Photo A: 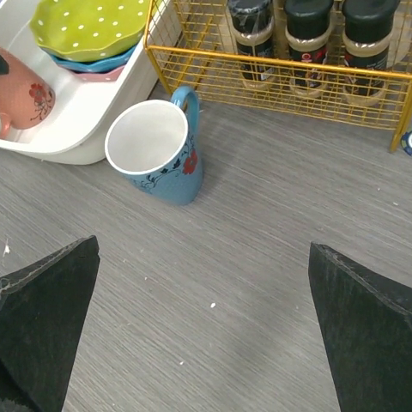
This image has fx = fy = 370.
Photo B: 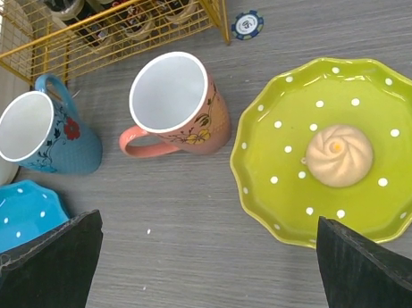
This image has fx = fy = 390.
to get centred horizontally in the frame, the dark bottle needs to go right.
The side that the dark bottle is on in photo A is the right.
